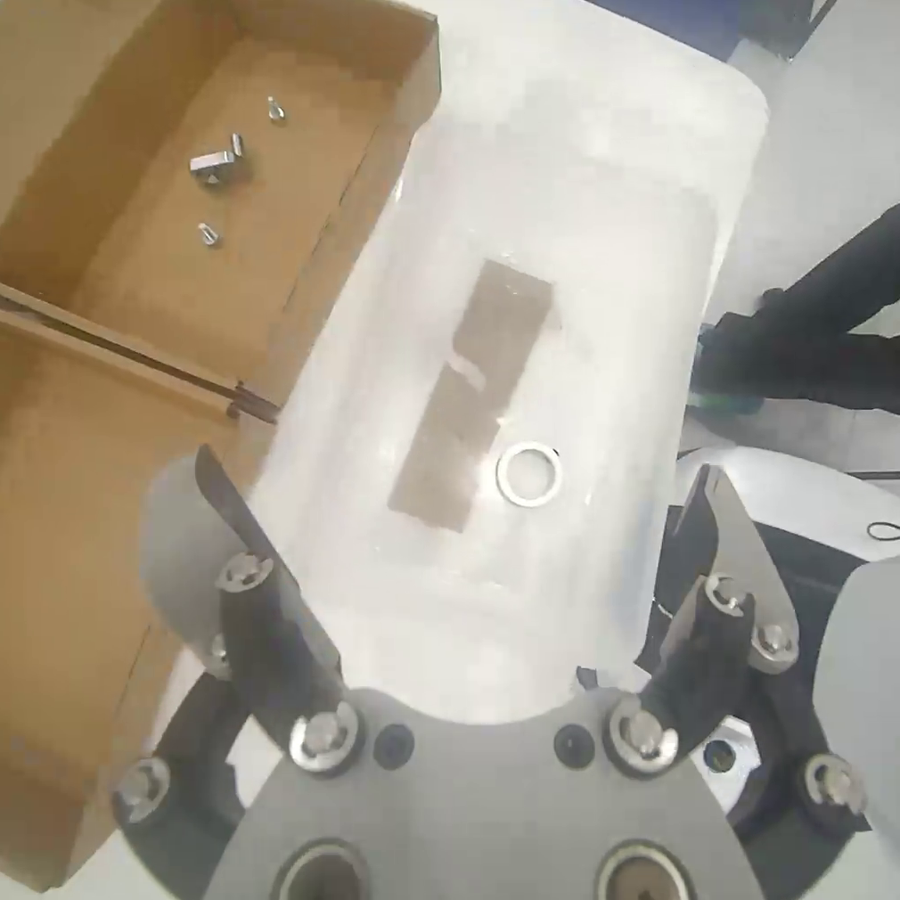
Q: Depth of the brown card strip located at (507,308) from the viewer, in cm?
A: about 36cm
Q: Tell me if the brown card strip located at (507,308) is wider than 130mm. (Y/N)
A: N
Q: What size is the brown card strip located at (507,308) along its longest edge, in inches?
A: about 9in
